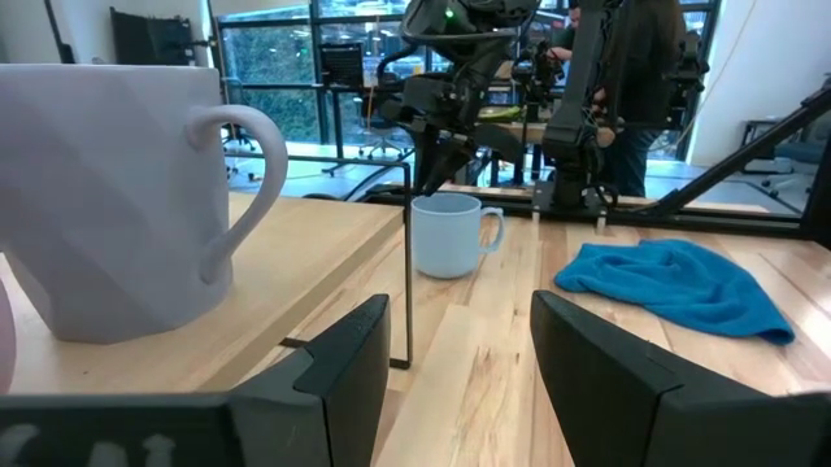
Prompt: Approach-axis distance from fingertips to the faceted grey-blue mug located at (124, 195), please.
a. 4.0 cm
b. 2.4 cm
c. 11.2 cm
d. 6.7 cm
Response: a

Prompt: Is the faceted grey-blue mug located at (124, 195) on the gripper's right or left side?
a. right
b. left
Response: b

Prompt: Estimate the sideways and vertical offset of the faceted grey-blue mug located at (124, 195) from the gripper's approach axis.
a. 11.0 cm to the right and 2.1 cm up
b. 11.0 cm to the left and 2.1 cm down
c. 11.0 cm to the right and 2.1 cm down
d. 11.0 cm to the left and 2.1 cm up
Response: d

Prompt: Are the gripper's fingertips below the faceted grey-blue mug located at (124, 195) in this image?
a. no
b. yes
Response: b

